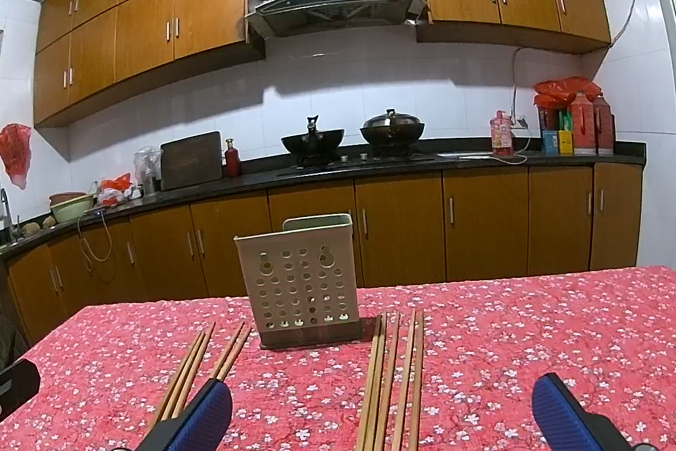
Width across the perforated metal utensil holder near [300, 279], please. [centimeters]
around 12.8 cm

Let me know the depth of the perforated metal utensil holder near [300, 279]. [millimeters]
around 403 mm

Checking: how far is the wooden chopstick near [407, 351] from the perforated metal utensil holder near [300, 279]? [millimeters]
around 144 mm

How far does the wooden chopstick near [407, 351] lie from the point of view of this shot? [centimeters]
around 39.4 cm

